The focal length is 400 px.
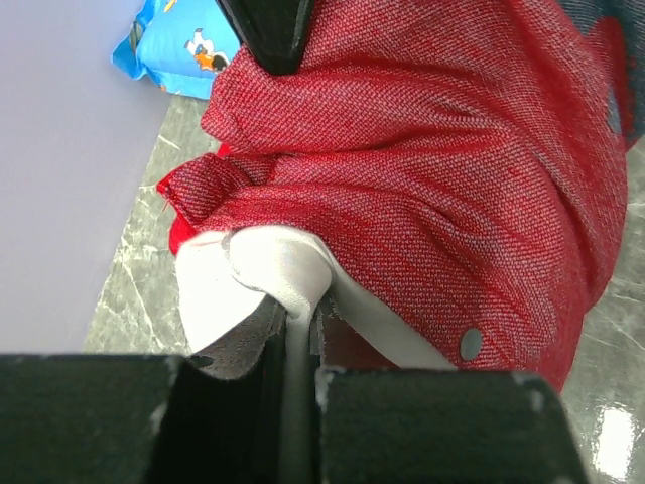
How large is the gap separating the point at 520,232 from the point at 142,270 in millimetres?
562

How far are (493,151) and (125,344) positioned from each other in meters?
0.575

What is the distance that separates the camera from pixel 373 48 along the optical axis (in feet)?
0.458

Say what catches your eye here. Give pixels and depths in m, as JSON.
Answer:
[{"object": "pillow", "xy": [282, 272], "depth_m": 0.120}]

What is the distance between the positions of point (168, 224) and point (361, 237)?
51.6 centimetres

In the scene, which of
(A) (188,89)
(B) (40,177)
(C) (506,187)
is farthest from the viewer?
(A) (188,89)

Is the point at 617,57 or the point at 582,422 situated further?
the point at 582,422

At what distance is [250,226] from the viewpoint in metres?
0.136

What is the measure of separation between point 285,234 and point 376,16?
82 millimetres

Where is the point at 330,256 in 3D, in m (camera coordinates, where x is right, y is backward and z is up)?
(0.003, -0.127, -0.004)

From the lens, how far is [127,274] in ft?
1.962

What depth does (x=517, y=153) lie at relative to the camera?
136 mm

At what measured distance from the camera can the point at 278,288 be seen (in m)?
0.119

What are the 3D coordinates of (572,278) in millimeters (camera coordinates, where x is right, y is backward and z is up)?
(98, -152, -13)

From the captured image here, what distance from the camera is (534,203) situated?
0.455 ft

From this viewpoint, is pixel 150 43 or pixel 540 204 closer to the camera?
pixel 540 204

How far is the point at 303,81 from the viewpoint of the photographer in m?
0.143

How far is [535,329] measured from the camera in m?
0.144
